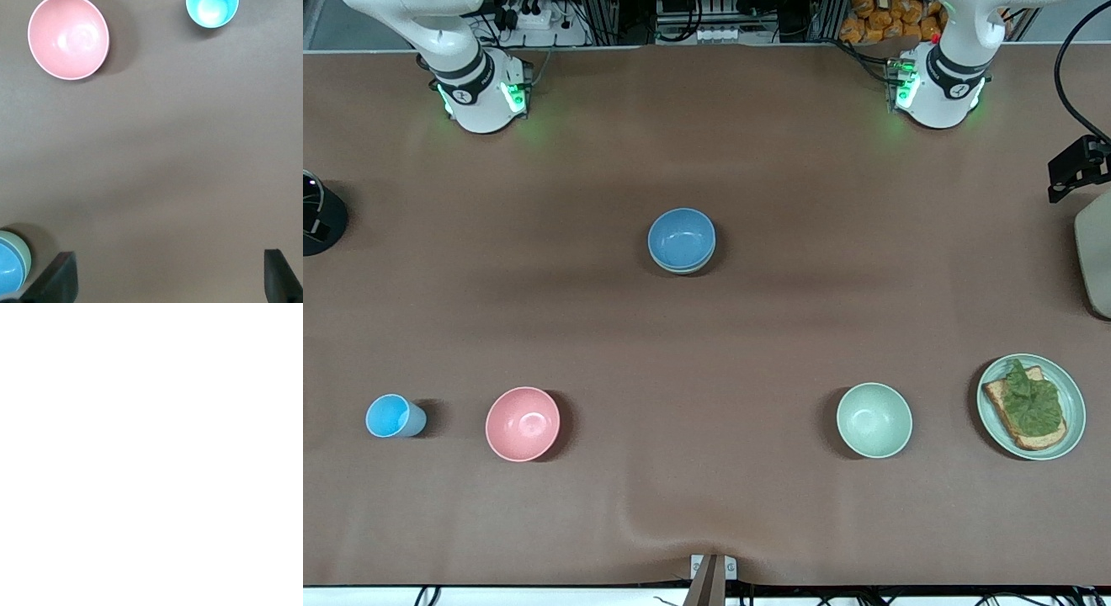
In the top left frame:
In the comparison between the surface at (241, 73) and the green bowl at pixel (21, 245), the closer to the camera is the surface at (241, 73).
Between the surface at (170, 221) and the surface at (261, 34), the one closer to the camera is the surface at (261, 34).
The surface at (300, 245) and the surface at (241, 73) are 352 millimetres apart.
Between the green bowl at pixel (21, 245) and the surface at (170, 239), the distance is 294 millimetres.
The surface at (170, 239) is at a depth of 645 millimetres.
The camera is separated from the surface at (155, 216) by 639 millimetres.
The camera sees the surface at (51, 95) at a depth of 618 millimetres.
